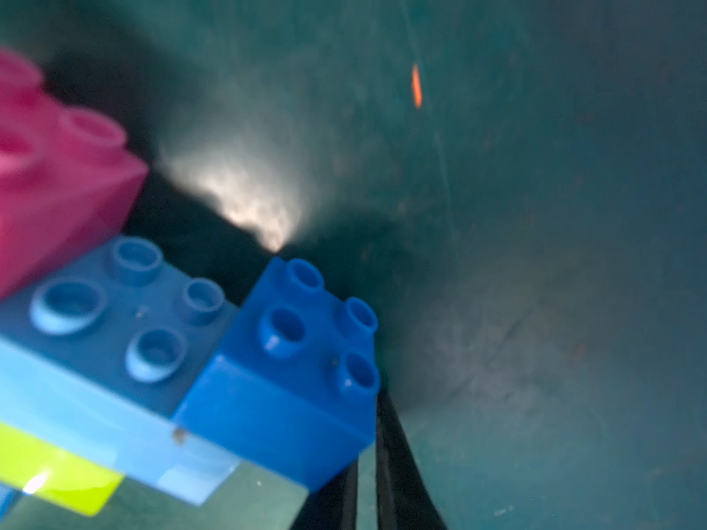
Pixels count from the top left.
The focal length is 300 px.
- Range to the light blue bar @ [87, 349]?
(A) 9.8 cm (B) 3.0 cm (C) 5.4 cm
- C
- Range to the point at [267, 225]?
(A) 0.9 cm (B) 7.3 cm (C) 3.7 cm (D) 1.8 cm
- B
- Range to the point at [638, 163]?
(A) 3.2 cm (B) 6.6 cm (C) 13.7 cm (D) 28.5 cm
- B
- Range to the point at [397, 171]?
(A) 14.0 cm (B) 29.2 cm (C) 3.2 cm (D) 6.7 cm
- D
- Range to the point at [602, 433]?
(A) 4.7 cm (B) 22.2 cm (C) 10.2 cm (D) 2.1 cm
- C
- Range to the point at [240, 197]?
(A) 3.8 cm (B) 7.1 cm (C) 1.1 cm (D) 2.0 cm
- B
